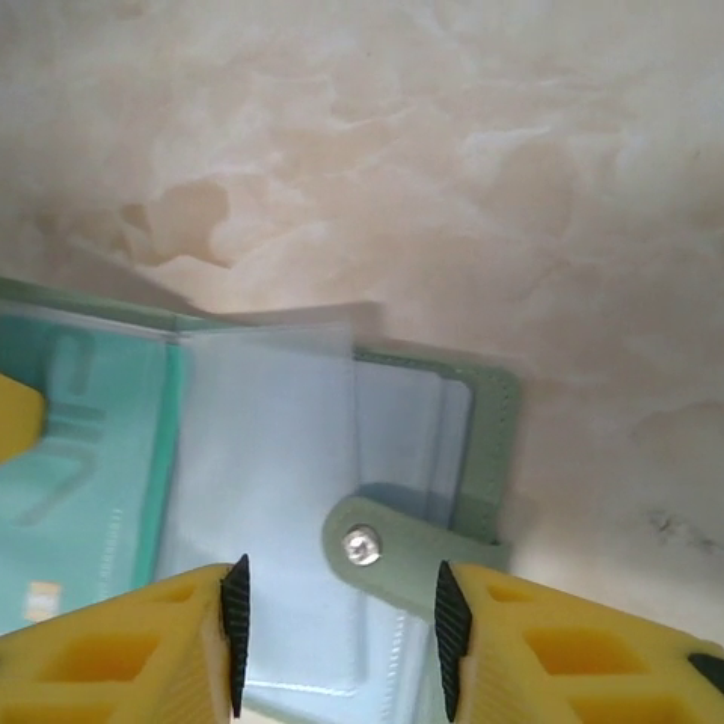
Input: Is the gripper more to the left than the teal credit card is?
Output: no
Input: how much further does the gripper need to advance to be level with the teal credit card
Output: 61 millimeters
